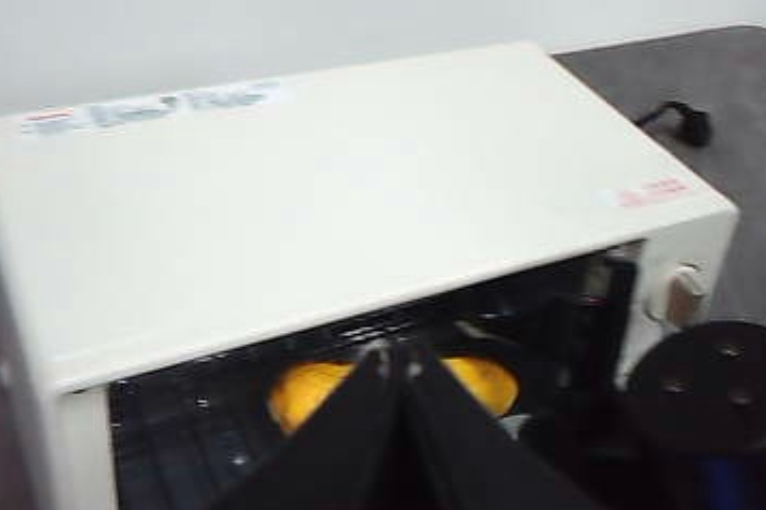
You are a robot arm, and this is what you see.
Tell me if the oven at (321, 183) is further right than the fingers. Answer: no
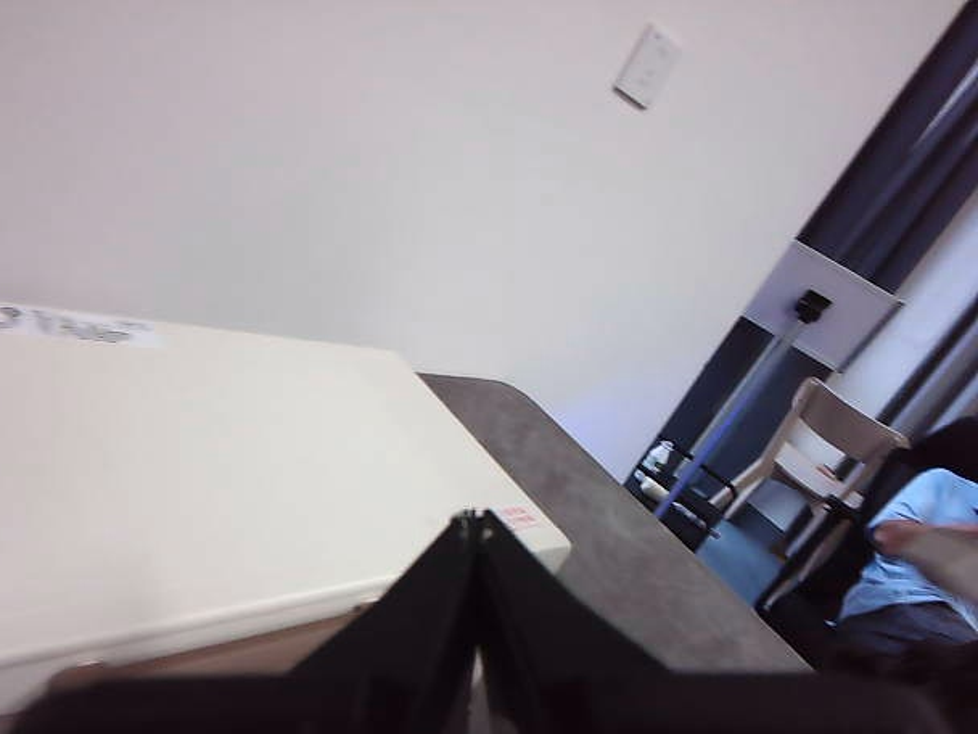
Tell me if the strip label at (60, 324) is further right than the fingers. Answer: no
